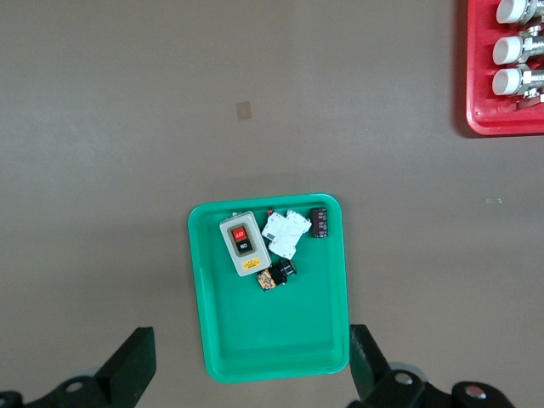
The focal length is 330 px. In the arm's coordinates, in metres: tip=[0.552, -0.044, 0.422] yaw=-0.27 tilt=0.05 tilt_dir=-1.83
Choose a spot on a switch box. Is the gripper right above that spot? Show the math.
Switch box: pixel (242, 242)
Spot straight below the gripper: (268, 211)
Gap right in the image ≈ -0.044 m
Gap up in the image ≈ -0.047 m
Image right, in the arm's axes = (cos(yaw), sin(yaw)) = (cos(-0.27), sin(-0.27)) = (0.964, -0.267)
Image up, in the arm's axes = (-sin(yaw), cos(yaw)) = (0.267, 0.964)
Move = gap right * image right + gap up * image up = -0.044 * (0.964, -0.267) + (-0.047) * (0.267, 0.964) = (-0.055, -0.034) m
Goal = tip + move = (0.552, -0.044) + (-0.055, -0.034) = (0.497, -0.078) m
Distance to move = sqrt((-0.055)^2 + (-0.034)^2) = 0.065 m
Lined up (within 0.02 m)? 0.065 >= 0.02, so no
